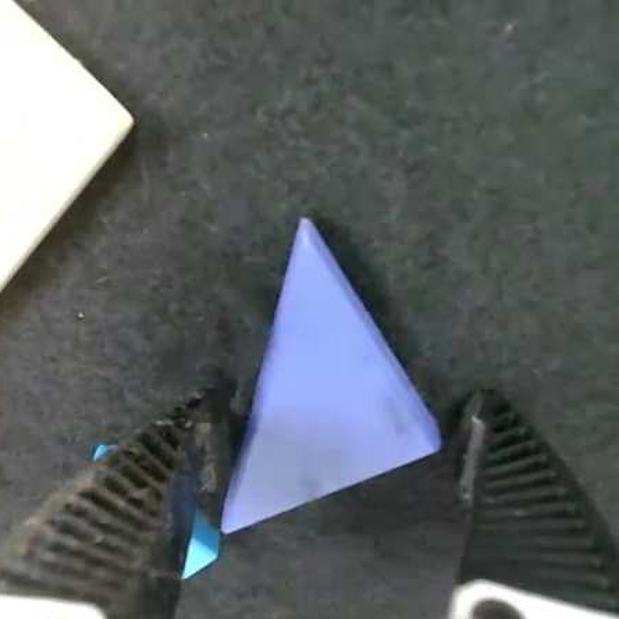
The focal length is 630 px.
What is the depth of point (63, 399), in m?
0.128
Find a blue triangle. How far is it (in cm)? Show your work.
Pixel: (340, 417)
Endpoints: (260, 374), (434, 420)
Size in the image = √((434 − 260)² + (420 − 374)²) = 180 px
Actual size ≈ 3.3 cm
Depth = focal length × actual size / size in the image = 630 × 3.3 / 180 = 11.6 cm
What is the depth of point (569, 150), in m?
0.096
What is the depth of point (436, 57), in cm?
9.1
